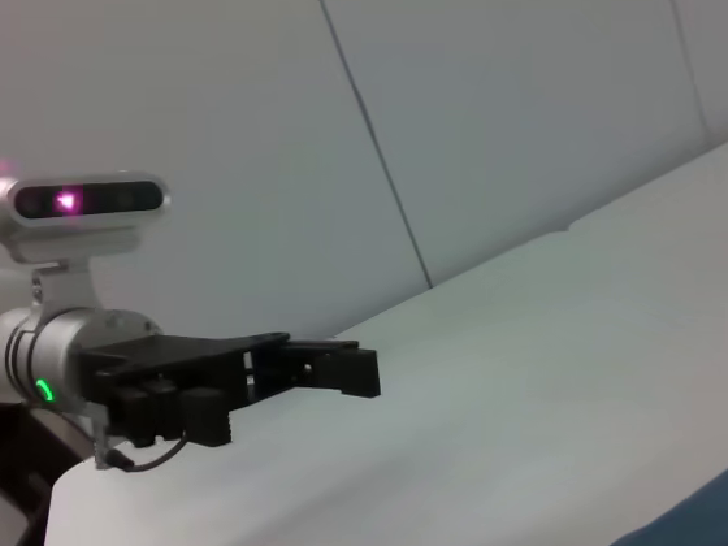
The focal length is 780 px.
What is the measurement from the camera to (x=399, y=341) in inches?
30.15

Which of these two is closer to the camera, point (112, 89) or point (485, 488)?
point (485, 488)

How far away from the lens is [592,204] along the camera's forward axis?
0.928m

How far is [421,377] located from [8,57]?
47.1 cm

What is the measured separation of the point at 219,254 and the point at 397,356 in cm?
22.5

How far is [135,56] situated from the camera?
29.62 inches

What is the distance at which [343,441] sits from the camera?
0.621 meters

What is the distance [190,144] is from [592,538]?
0.543 m

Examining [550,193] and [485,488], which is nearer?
[485,488]

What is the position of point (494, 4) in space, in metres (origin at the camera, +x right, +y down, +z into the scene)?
(0.138, -0.283, 0.839)

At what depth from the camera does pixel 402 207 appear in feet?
2.844

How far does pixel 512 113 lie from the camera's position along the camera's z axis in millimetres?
875

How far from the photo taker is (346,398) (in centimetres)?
69.1

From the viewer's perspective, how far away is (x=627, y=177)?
93.5 cm

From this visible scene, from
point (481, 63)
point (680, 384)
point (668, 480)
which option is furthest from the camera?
point (481, 63)

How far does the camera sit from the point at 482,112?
865 mm

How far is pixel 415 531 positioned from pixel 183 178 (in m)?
0.455

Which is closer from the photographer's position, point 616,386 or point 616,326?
point 616,386

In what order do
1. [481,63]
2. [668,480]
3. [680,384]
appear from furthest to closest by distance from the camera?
[481,63] > [680,384] > [668,480]

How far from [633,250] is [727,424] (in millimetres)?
313

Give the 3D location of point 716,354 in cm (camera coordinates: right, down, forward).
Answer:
(23.6, 5.4, 53.2)

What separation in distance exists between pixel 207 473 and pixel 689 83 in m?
0.695

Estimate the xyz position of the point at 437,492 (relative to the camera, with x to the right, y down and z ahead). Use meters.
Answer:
(0.047, 0.140, 0.506)
